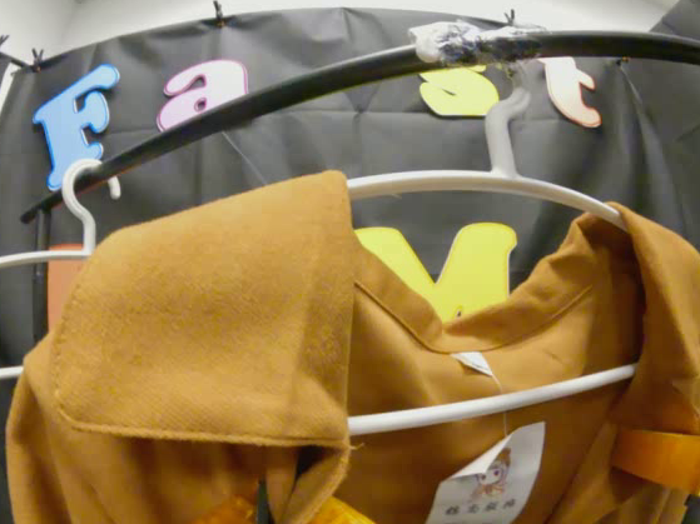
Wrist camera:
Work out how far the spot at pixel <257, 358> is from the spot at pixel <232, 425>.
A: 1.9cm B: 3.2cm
A
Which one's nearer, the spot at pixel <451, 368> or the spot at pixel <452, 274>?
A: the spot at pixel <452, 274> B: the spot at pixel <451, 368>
B
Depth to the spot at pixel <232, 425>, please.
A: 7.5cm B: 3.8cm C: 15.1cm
A
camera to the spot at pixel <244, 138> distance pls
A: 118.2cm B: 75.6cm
B
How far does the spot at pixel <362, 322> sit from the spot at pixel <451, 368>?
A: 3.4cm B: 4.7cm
B
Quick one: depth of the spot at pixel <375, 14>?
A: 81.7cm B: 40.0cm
A
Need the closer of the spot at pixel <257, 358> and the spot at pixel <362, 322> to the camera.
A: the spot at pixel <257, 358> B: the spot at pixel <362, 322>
A
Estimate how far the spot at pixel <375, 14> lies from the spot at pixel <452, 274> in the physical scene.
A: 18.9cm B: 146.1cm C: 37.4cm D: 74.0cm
D
